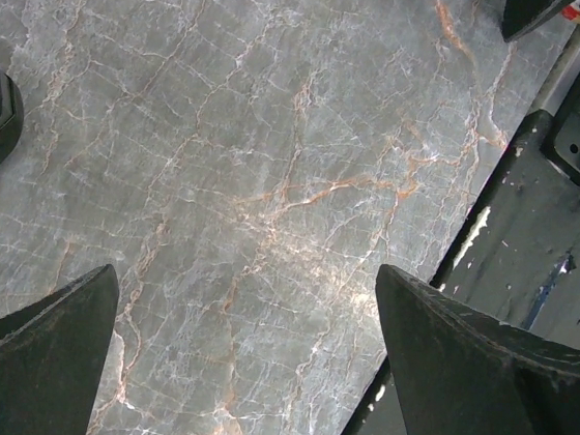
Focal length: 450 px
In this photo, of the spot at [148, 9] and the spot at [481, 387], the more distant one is the spot at [148, 9].
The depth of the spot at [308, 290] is 24.3 cm.
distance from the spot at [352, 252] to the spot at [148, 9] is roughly 17.2 cm
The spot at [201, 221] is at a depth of 23.1 cm.
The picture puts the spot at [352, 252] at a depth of 25.3 cm.
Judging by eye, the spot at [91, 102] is 22.1 cm from the camera.
